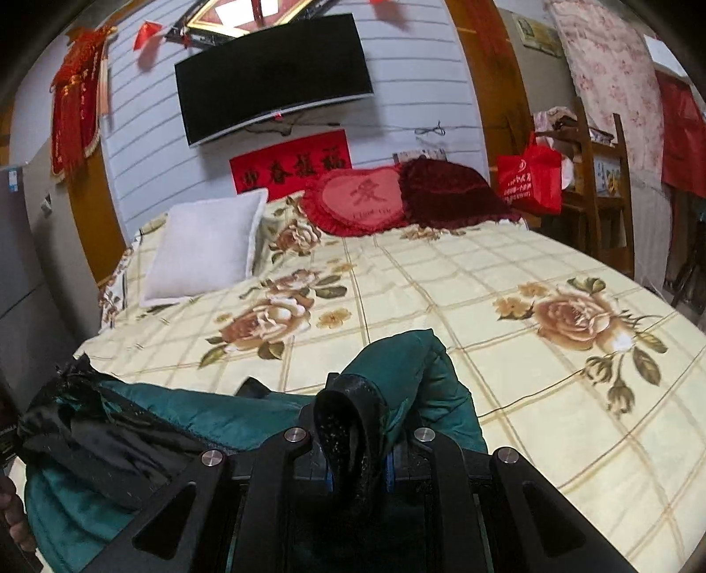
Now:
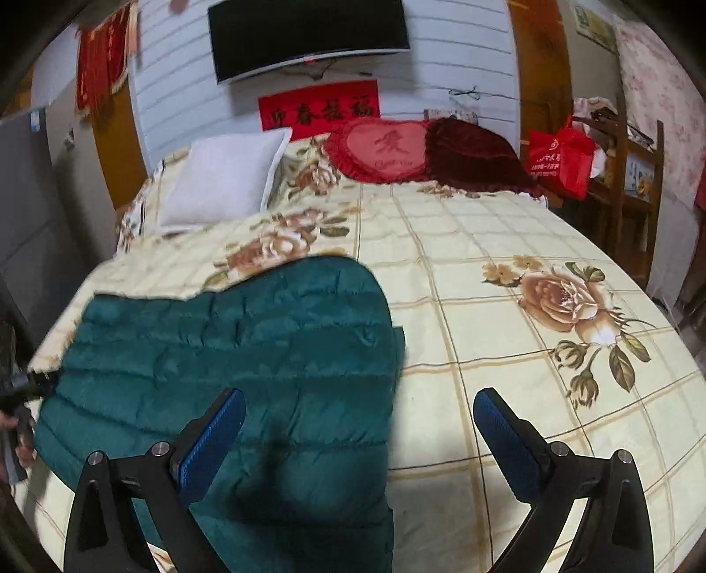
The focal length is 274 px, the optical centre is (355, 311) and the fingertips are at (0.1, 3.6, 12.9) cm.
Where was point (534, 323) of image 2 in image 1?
[558, 348]
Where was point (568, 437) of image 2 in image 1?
[621, 446]
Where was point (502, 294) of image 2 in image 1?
[520, 328]
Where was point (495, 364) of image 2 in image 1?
[536, 400]
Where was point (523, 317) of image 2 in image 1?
[546, 345]
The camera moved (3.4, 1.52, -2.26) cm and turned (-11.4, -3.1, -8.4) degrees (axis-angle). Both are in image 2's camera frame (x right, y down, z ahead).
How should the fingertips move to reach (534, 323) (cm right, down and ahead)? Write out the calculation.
Match in image 1: (558, 348)
Lens distortion: too large to triangulate
Estimated depth ~ 25.7 cm
Right of the camera ~ 19.9 cm
Down from the camera ~ 1.3 cm
From the fingertips = (right, down, depth) - fingertips = (19.9, 1.3, 25.7) - (0.1, 3.6, 12.9) = (19.8, -2.3, 12.8) cm
Between the fingers? no
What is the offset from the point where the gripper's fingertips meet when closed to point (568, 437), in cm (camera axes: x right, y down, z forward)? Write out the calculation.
Match in image 1: (621, 446)
Lens distortion: too large to triangulate
Estimated depth ~ 15.3 cm
Right of the camera ~ 17.3 cm
Down from the camera ~ 10.2 cm
From the fingertips = (right, down, depth) - fingertips = (17.3, 10.2, 15.3) - (0.1, 3.6, 12.9) = (17.2, 6.6, 2.4) cm
Between the fingers? no
